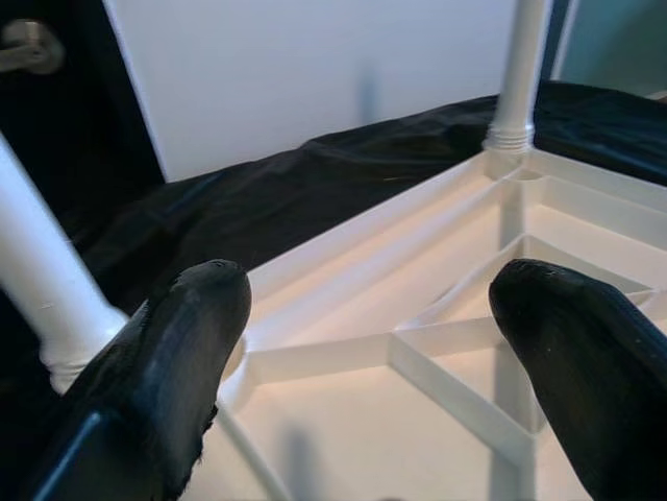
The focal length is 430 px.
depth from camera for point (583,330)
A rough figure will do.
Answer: 7 cm
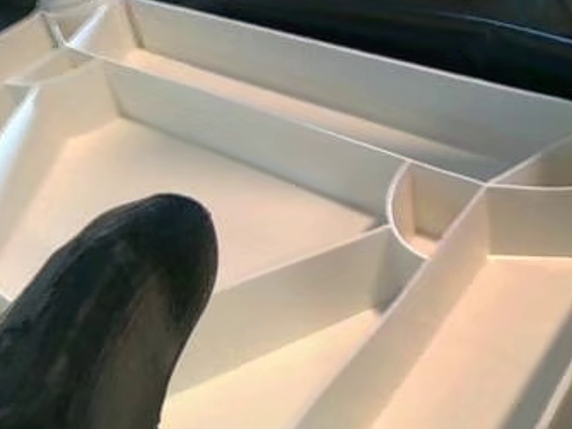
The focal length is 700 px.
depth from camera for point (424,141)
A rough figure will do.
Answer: 28 cm
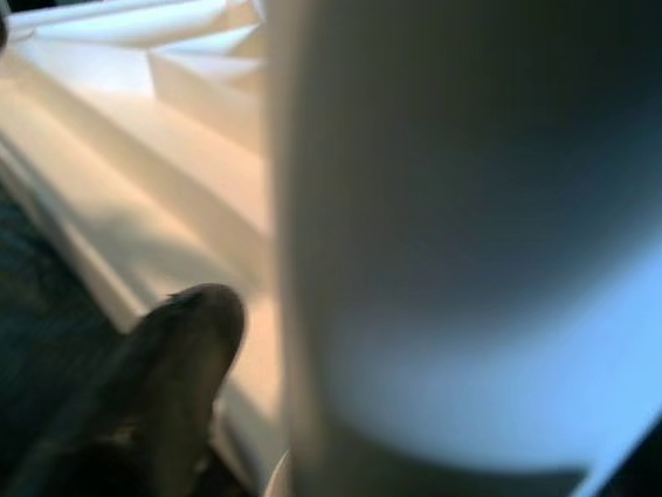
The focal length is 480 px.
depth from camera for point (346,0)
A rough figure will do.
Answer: 7 cm
